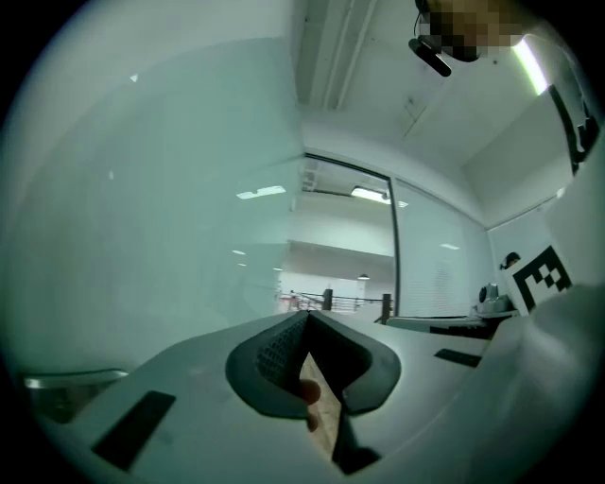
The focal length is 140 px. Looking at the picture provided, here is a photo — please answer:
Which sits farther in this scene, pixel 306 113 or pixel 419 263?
pixel 306 113

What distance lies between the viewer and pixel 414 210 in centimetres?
116.9

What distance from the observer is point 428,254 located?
1.064 m

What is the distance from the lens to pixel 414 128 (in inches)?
54.66

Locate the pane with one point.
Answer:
(162, 218)

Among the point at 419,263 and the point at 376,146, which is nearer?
the point at 419,263

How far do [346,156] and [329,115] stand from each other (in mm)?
796

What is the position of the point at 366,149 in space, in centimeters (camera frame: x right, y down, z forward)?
(65.4, -97.4, 129.5)

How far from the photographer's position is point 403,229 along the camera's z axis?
1.075m

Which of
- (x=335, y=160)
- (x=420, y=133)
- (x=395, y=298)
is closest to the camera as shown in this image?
(x=395, y=298)

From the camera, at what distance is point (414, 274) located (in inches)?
38.63

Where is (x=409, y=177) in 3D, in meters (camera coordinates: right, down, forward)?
(1.162, -0.712, 1.294)

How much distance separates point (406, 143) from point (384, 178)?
1.056 metres

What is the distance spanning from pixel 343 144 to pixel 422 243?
1221 millimetres

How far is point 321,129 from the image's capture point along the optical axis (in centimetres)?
129.9

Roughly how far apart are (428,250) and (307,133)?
161.7 cm

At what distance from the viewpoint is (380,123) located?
1585 millimetres

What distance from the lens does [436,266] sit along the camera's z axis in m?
1.048
